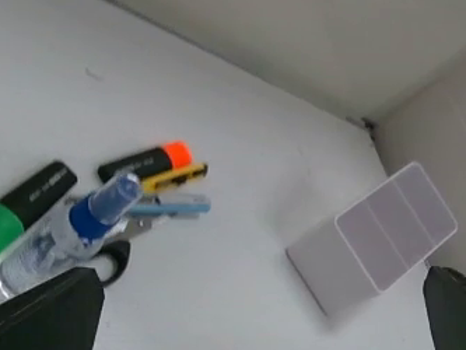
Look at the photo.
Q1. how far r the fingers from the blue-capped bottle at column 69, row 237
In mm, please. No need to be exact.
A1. 177 millimetres

